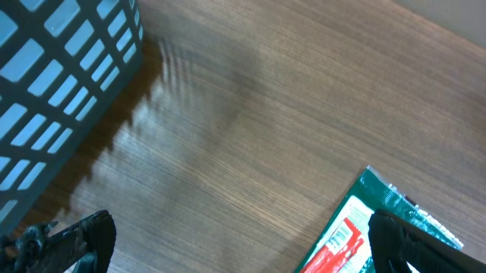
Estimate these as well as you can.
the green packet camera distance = 11.5 inches
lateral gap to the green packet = right: 6.1 inches
